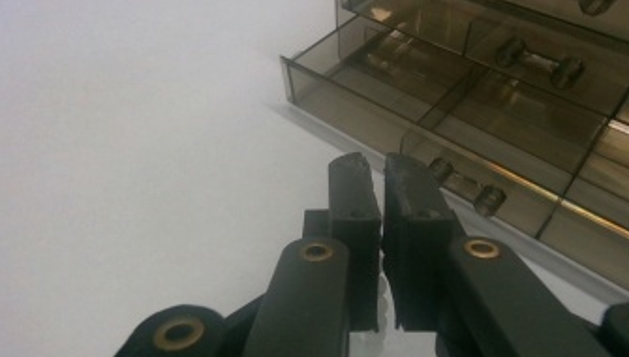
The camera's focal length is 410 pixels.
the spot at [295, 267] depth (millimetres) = 70
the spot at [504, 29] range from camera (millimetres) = 171
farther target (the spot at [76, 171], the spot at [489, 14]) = spot at [76, 171]
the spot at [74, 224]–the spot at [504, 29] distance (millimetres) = 217
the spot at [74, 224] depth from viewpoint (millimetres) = 203
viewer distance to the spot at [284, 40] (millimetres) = 287
